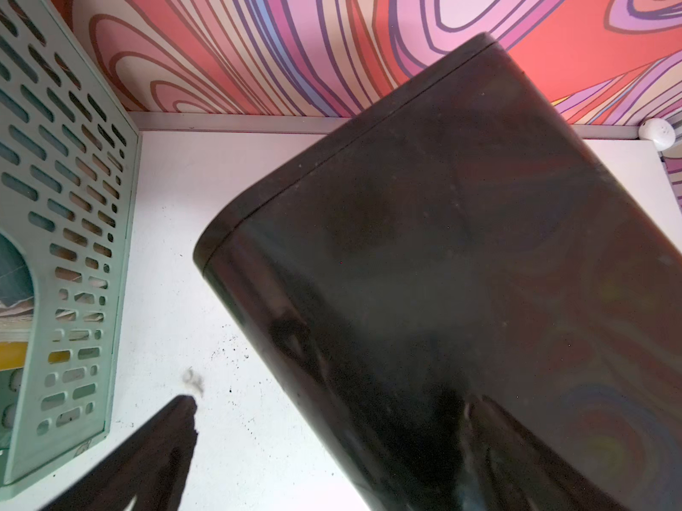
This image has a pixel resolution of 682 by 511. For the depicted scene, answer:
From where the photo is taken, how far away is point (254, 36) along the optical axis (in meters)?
0.253

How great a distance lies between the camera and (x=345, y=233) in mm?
107

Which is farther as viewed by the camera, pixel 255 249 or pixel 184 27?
pixel 184 27

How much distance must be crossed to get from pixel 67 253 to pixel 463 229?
0.239m

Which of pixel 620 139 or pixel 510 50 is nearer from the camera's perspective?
pixel 510 50

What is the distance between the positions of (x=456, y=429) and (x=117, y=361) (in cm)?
26.5

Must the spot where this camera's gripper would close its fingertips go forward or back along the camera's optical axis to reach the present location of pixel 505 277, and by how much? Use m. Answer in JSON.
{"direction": "forward", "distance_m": 0.022}

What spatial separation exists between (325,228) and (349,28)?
9.56 inches

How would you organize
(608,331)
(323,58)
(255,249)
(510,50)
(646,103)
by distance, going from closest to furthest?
(255,249)
(608,331)
(323,58)
(510,50)
(646,103)

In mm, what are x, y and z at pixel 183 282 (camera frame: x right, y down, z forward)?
(-147, 23, 259)

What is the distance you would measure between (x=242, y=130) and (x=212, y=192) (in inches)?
3.28

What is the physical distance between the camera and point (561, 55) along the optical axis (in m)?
0.328

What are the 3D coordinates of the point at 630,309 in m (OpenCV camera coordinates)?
(0.124, 0.022, 0.129)

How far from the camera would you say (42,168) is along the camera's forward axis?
0.522ft

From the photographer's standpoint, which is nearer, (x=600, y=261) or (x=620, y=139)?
(x=600, y=261)

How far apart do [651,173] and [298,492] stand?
603 millimetres

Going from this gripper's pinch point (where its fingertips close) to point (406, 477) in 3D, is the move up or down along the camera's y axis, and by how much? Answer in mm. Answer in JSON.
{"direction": "down", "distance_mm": 20}

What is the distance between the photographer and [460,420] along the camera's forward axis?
0.102 m

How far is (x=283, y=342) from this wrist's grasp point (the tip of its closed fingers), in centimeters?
2.7

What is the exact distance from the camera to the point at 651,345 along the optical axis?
0.128m

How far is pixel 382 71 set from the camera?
309 millimetres

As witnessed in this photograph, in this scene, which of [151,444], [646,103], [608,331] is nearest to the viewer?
[151,444]

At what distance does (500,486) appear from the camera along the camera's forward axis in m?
0.082

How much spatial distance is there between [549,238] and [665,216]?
46.8 centimetres

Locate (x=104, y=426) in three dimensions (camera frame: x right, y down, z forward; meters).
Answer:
(-0.185, 0.125, 0.217)

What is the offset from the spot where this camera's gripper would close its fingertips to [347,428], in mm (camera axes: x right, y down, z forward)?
(6, 6, 2)

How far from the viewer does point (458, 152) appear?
12.6 centimetres
